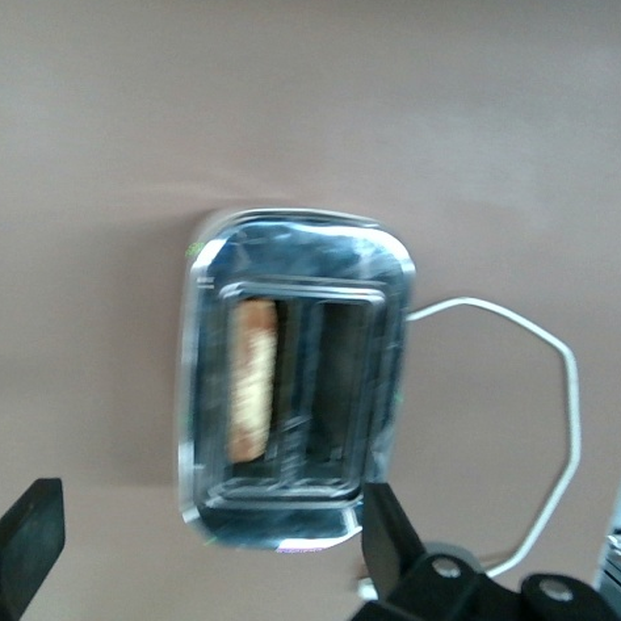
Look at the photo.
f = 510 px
How wide does the hand have to open to take the bread?
3.3 centimeters
How much distance separates the camera from the bread?
35.3 centimeters
